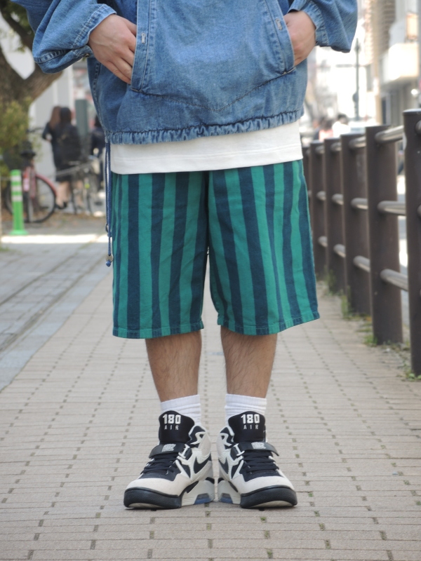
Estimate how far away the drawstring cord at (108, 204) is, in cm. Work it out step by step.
Opposite edges: (107, 142), (109, 267)
Physical size across the line of sight: about 24.0 cm
Apparent size = sqrt((109 - 107)^2 + (267 - 142)^2) = 125 px
Focal length: about 3240 px
Depth = focal length * physical size / apparent size = 3240 * 24.0 / 125 = 622.1 cm
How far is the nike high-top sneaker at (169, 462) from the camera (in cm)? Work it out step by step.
Opposite edges: (168, 410), (168, 508)
Physical size across the line of sight: about 19.4 cm
Apparent size = 508 - 410 = 98 px
Depth = focal length * physical size / apparent size = 3240 * 19.4 / 98 = 641.4 cm
